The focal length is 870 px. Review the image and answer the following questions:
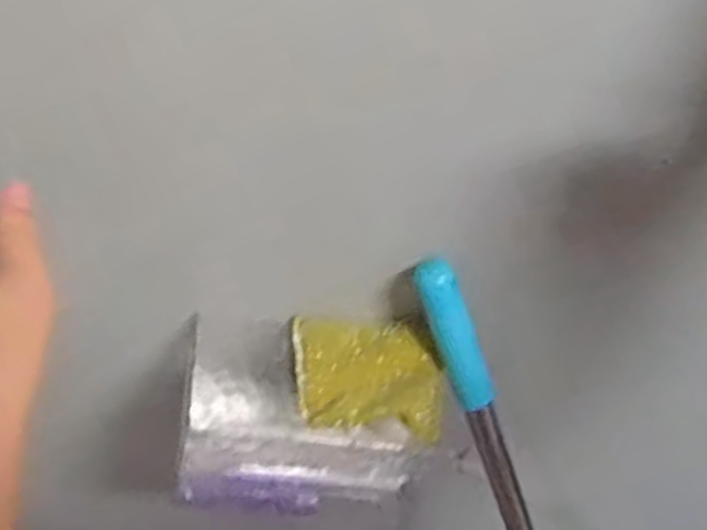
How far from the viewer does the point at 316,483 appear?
602 millimetres

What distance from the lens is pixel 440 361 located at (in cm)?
57.5

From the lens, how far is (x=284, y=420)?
535 mm

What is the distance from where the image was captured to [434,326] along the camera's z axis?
1.824ft

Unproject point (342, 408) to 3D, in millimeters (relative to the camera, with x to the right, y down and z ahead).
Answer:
(-7, 90, 540)

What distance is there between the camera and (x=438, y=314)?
0.545m

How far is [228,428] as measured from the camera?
52.7 cm

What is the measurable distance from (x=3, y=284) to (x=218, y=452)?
0.241 metres

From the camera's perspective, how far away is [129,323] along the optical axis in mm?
1017

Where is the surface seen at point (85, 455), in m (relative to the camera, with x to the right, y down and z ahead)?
(-0.300, 0.213, 0.948)

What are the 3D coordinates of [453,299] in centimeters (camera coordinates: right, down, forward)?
(6.1, 2.1, 53.6)

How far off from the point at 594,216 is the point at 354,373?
0.489 m

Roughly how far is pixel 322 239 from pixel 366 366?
228mm

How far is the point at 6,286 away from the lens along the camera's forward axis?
34.2 centimetres

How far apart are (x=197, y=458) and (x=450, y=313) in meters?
0.184

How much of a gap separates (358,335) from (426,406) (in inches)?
2.51

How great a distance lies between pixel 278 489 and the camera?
60.0 centimetres
